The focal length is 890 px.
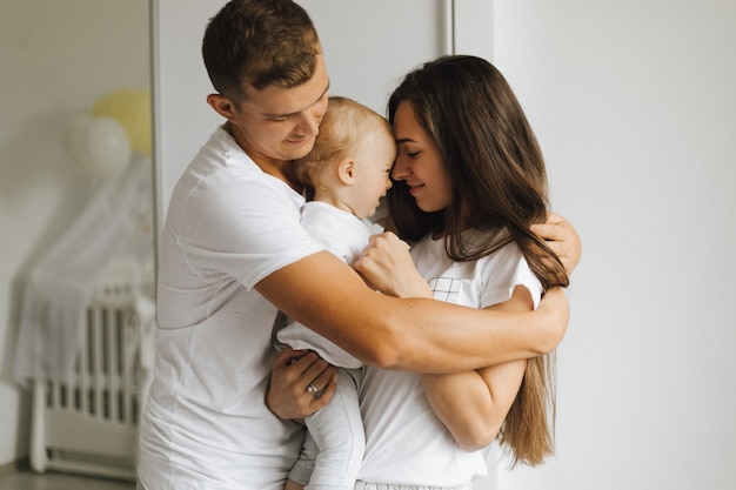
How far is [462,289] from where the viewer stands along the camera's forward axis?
67.7 inches

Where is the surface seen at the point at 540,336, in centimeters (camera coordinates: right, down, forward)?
(32, 17, 164)

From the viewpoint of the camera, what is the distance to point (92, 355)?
2.80 meters

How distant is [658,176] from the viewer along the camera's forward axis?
2.38 metres

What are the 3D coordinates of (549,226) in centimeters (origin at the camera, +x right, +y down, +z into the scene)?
(37, -4, 179)

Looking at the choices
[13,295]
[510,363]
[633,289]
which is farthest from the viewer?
[13,295]

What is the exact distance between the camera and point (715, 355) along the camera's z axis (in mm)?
2371

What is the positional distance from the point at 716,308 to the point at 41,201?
6.70 ft

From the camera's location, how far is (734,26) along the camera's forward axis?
7.59 ft

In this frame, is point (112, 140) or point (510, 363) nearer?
point (510, 363)

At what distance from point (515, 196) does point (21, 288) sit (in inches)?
69.6

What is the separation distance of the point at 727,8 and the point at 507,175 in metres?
0.99

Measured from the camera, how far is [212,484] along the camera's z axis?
1.69 metres

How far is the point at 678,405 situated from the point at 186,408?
1.37 m

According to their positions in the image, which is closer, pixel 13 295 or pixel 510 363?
pixel 510 363

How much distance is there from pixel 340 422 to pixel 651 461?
116 cm

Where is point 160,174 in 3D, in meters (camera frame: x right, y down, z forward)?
(-0.64, -0.22, 2.74)

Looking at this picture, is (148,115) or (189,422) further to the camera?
(148,115)

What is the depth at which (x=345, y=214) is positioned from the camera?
172cm

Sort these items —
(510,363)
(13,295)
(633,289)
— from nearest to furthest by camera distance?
(510,363) → (633,289) → (13,295)

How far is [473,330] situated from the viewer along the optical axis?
60.6 inches

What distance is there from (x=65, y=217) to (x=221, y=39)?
146 cm

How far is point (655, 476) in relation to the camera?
7.98ft
